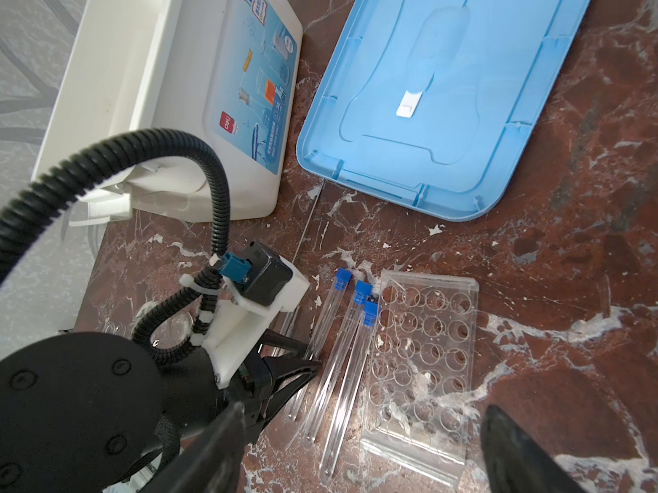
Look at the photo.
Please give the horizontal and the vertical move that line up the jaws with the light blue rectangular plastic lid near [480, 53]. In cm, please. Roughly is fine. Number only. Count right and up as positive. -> 12, 13
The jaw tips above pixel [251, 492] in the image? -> yes
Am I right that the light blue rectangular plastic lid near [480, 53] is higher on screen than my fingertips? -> yes
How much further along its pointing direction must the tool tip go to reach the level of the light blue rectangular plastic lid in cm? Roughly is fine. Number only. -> 26
